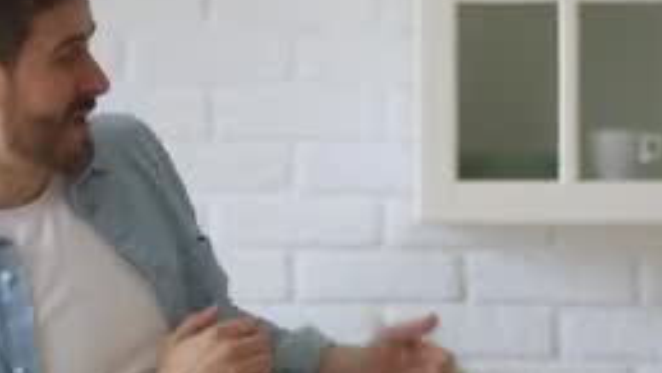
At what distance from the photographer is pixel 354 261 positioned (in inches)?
194

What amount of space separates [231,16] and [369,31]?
0.22 metres

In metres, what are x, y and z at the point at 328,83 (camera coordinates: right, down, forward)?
(0.00, -0.17, 4.93)

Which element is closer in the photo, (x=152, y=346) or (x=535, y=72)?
(x=152, y=346)

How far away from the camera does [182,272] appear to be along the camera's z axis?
12.9 feet

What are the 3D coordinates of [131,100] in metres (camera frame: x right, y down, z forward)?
(-0.32, -0.14, 4.91)

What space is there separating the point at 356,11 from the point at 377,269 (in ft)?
1.37

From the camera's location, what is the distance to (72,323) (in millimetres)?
3737

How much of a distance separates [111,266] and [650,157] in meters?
1.15

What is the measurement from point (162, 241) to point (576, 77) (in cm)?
101

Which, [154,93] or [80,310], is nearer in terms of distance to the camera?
[80,310]

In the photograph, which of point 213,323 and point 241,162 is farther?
point 241,162

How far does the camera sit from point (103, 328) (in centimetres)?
376

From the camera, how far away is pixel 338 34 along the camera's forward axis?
194 inches

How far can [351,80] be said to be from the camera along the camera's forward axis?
4927mm

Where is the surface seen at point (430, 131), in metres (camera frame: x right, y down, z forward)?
(0.15, -0.08, 4.63)

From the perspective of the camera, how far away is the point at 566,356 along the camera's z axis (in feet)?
16.2

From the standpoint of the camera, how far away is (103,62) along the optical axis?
16.1 feet

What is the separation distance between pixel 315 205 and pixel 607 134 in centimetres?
54

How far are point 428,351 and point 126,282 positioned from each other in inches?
16.1

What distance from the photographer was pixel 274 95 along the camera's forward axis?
493 cm
